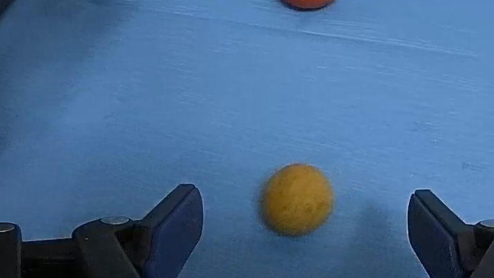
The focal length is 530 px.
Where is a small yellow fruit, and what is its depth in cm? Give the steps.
Position in the image: (296, 194)
Edges: (297, 164), (297, 235)
Span in the image = 235 - 164 = 71 px
True span ~ 2.7 cm
Distance = focal length * true span / span in the image = 530 * 2.7 / 71 = 20.2 cm
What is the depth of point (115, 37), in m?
0.278
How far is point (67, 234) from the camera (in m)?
0.197
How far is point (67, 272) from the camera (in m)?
0.084
